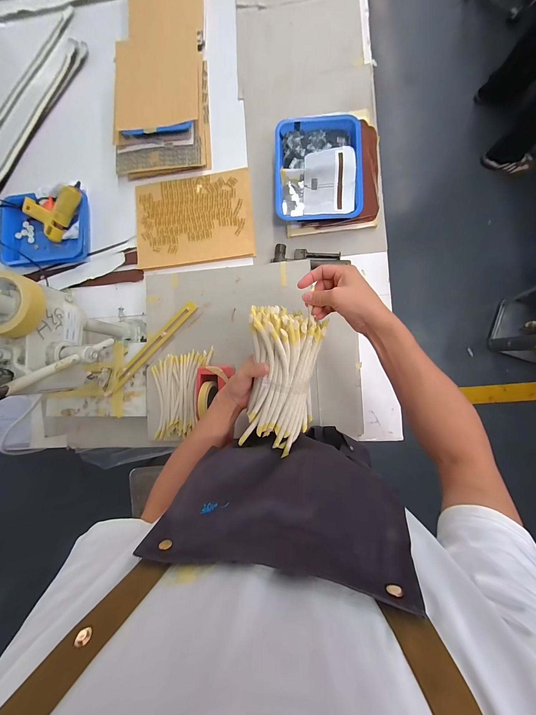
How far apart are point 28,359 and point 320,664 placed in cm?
56.6

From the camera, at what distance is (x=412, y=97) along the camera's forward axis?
59.62 inches

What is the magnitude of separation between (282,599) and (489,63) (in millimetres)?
2230

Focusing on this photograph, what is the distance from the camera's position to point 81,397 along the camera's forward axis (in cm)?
69.1

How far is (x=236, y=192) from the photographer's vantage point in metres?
0.741

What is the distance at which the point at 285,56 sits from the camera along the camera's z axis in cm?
71.5

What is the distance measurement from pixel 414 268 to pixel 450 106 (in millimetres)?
863

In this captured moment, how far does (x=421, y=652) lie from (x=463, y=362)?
1440 mm

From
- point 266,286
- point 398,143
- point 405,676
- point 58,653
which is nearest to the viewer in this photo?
point 405,676

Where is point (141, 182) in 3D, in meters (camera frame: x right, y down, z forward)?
(-0.380, -0.527, 0.775)

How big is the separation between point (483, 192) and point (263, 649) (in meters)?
1.865

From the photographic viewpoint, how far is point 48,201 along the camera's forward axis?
0.750 m

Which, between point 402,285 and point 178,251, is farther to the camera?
point 402,285

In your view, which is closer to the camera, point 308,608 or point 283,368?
point 308,608

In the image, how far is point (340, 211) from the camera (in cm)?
65.8

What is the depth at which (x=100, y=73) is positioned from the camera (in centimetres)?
79.5

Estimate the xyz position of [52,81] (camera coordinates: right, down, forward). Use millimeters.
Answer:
(-663, -851, 793)

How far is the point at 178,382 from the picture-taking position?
0.648 meters

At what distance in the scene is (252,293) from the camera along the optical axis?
0.678 meters

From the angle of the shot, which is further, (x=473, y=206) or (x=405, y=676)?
(x=473, y=206)

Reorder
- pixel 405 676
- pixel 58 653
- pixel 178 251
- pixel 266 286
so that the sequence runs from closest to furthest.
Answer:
pixel 405 676, pixel 58 653, pixel 266 286, pixel 178 251

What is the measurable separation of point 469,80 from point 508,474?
2187 mm

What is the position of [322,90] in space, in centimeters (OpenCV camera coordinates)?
(15.3, -74.8, 71.9)
